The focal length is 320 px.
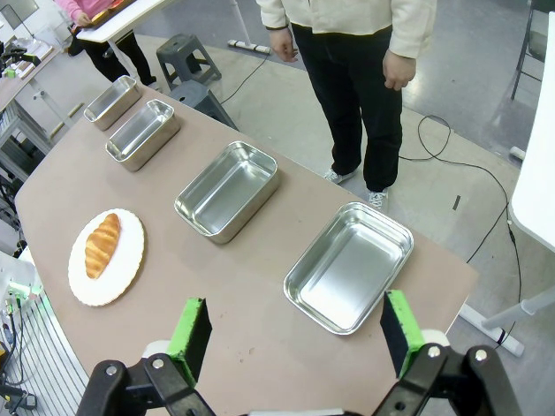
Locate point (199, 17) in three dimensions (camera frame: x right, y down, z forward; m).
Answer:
(-0.809, -2.005, 2.906)

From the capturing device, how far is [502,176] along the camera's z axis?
1288 mm

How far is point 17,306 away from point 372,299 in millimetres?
970

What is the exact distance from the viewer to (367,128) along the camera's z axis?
1038 millimetres

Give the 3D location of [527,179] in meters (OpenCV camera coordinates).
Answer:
(0.478, -0.058, 0.485)

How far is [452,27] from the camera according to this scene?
1923mm

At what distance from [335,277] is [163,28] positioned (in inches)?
141.24

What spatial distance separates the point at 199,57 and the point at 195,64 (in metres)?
0.20

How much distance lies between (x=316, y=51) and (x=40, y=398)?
1244 millimetres

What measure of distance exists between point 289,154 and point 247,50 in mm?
1138

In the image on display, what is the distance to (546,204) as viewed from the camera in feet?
1.50

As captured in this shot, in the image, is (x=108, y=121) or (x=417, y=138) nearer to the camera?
(x=108, y=121)

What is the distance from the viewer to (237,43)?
226.4 cm

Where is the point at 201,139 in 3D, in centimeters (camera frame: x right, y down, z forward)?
(-16.7, -15.0, 68.2)

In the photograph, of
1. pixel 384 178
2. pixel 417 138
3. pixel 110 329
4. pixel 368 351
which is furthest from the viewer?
pixel 417 138

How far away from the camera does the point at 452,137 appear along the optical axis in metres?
1.48

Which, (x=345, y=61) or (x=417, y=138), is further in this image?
(x=417, y=138)

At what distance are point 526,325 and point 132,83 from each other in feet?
5.51

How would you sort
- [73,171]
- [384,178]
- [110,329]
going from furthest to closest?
1. [384,178]
2. [73,171]
3. [110,329]

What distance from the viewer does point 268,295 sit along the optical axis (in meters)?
0.50

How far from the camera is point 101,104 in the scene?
0.81 meters

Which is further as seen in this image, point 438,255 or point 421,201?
point 421,201

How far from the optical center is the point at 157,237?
1.973ft
